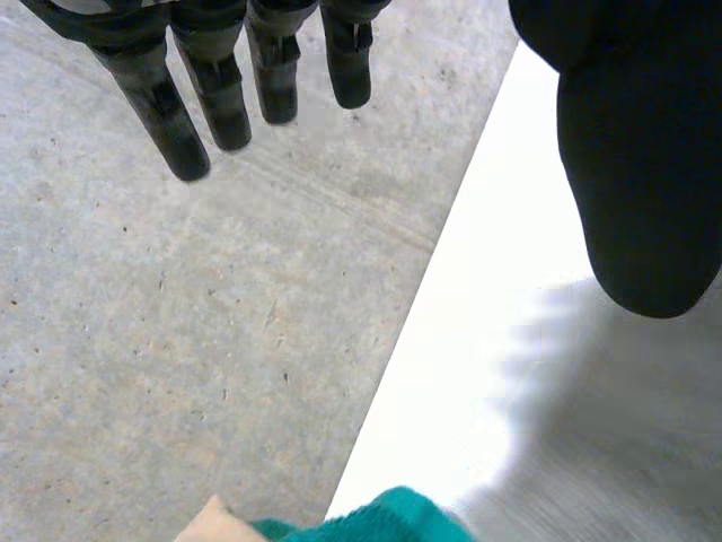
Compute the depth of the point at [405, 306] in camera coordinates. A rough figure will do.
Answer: 52 cm
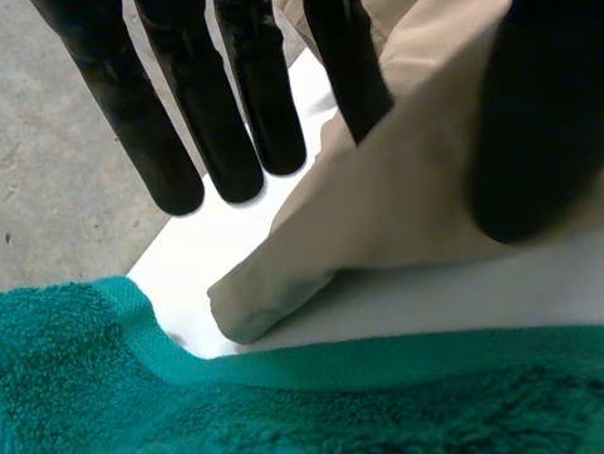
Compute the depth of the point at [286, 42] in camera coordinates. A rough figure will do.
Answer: 59 cm
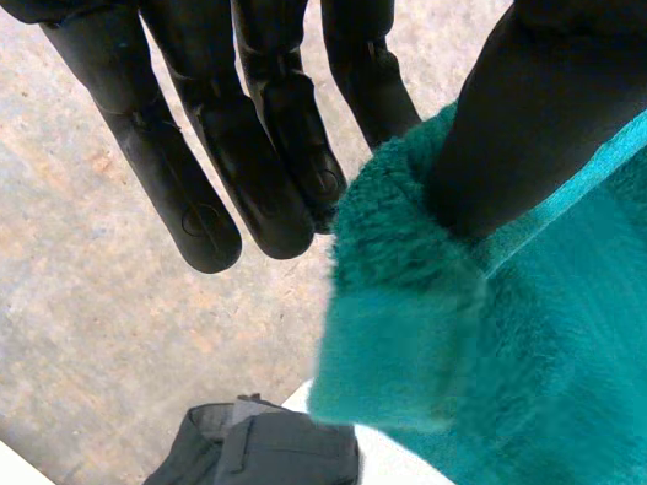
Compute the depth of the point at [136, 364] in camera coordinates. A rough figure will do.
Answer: 64 cm
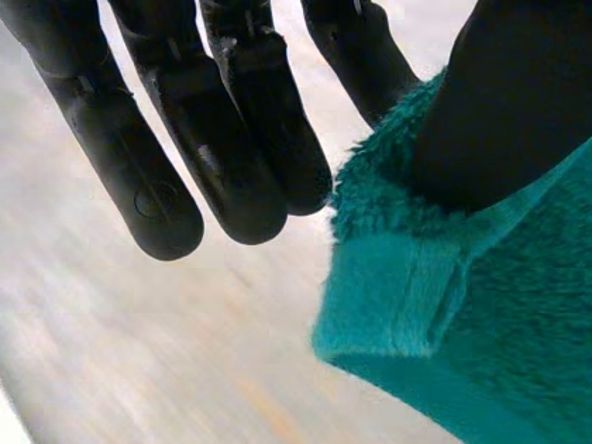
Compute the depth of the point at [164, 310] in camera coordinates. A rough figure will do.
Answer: 64 cm
